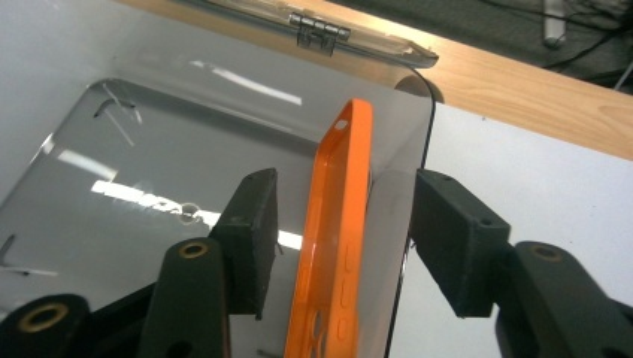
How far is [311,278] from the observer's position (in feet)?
0.67

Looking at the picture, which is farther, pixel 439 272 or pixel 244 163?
pixel 244 163

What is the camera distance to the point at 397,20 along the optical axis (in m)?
1.22

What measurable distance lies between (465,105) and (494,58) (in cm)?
7.4

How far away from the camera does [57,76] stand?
9.54 inches

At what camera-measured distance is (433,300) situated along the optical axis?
0.21m

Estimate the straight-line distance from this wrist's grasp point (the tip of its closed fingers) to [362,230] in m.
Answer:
0.04

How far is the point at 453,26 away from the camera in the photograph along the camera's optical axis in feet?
4.09

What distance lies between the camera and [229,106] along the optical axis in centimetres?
24.9

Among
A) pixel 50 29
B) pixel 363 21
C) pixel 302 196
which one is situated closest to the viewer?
pixel 302 196

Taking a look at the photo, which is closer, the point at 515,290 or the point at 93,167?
the point at 515,290

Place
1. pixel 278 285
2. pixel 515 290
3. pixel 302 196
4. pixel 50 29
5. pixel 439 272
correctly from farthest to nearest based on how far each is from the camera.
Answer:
pixel 50 29 → pixel 302 196 → pixel 278 285 → pixel 439 272 → pixel 515 290

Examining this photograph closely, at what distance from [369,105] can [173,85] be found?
0.16m

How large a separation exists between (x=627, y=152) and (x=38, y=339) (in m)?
0.43

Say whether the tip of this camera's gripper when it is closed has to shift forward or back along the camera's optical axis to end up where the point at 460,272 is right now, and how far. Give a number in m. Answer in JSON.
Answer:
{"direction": "back", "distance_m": 0.038}

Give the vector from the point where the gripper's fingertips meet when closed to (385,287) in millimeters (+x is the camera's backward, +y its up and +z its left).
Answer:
(-18, -37, -19)

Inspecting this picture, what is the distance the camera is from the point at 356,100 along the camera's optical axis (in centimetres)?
17.4

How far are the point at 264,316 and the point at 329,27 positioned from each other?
168 mm

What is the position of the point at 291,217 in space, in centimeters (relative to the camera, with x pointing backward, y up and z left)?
(-22.3, -2.7, 1.6)

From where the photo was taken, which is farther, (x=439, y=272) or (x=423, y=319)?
(x=423, y=319)

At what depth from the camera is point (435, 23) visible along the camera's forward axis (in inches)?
48.77

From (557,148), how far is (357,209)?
0.736 feet

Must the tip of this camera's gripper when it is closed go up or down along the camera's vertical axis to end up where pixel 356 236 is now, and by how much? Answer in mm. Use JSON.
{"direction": "down", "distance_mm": 19}

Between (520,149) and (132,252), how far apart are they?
0.30m

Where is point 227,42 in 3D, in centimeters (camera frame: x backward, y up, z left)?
(-27.2, 11.4, 7.4)

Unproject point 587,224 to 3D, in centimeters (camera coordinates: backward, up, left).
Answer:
(-24.7, -3.6, -20.9)

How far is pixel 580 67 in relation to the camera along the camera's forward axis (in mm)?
1250
